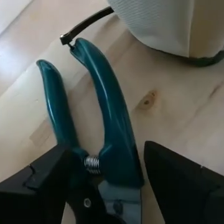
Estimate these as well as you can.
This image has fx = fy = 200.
**How much larger is the depth of the spot at [97, 145] than that of the pruning shears located at [115, 124], in millimetres?**
22mm

**How far apart, point to point, are the spot at [97, 145] and the spot at [79, 54], in millimetres?**
53mm

**is the spot at [67, 134] further away than 53mm from cam
Return a boolean.**
True

**From where this photo was taken, how far away is the spot at [18, 35], in millimetres?**
157mm

